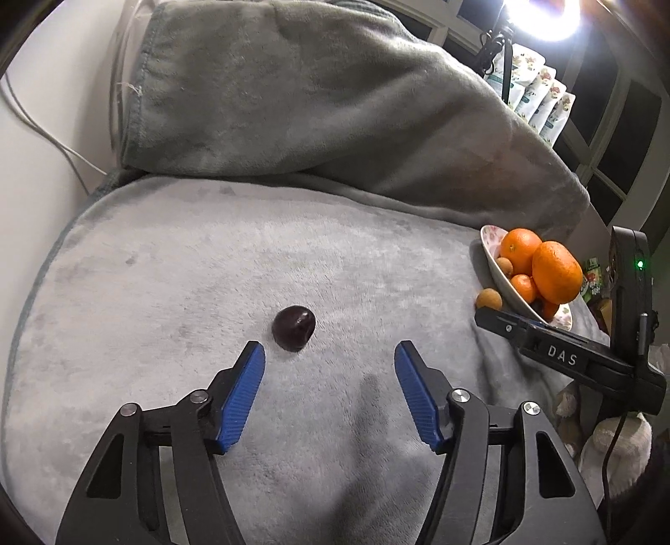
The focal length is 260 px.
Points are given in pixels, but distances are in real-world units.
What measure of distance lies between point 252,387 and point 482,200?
0.384 m

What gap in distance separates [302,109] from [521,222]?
0.420m

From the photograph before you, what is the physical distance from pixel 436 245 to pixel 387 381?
0.180 meters

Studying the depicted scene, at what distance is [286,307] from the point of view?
0.524 ft

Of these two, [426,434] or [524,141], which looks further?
[524,141]

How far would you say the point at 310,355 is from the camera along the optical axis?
0.143m

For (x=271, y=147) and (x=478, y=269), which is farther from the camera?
(x=478, y=269)

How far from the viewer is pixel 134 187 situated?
7.05 inches

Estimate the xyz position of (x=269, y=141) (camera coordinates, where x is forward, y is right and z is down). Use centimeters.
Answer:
(21.4, -5.7, -13.0)

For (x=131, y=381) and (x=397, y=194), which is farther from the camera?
(x=397, y=194)

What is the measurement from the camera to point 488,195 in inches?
12.58

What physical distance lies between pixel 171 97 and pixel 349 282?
22.6 centimetres

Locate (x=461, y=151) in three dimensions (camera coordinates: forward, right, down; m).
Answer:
(0.257, 0.161, -0.154)

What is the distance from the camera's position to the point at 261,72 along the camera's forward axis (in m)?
0.169

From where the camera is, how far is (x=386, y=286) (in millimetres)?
200

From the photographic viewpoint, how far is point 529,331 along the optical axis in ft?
0.441

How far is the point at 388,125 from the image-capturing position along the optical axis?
8.60 inches

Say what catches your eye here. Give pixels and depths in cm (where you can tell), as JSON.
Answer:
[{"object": "dark plum", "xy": [294, 327], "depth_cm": 13.6}, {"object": "bunched grey blanket", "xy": [335, 105], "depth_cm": 20.0}, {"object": "bright lamp", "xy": [544, 16]}]
